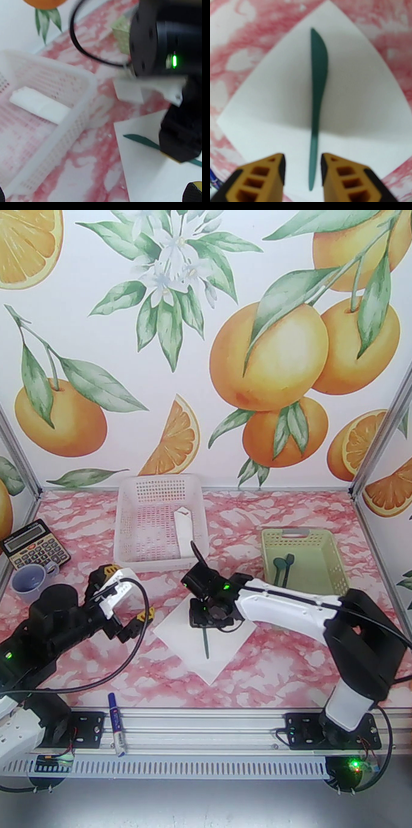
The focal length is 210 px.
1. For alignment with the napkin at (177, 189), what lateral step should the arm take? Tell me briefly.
Just about 14.2 cm right.
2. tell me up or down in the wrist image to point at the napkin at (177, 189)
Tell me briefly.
Down, in its own frame.
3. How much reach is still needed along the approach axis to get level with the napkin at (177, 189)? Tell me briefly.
11.4 cm more.
